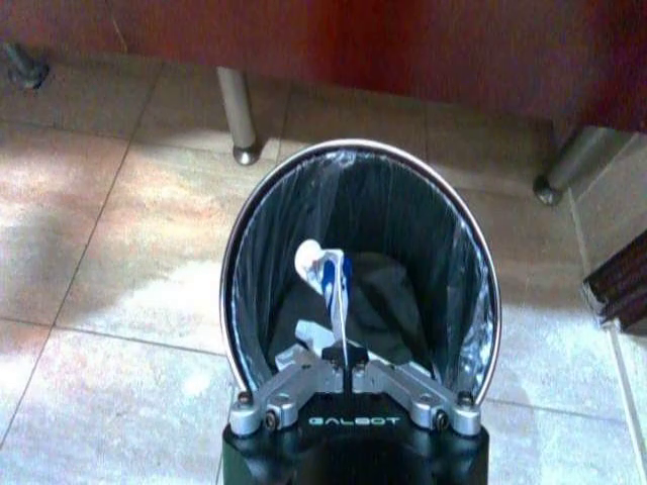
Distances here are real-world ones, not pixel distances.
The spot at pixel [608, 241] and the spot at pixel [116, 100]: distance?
My estimate is 964 mm.
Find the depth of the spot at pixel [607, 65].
Maybe 394 mm.
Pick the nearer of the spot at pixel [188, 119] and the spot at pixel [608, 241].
The spot at pixel [608, 241].
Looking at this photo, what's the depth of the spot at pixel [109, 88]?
Around 707 mm.
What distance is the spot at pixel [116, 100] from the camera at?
Close to 696 mm.
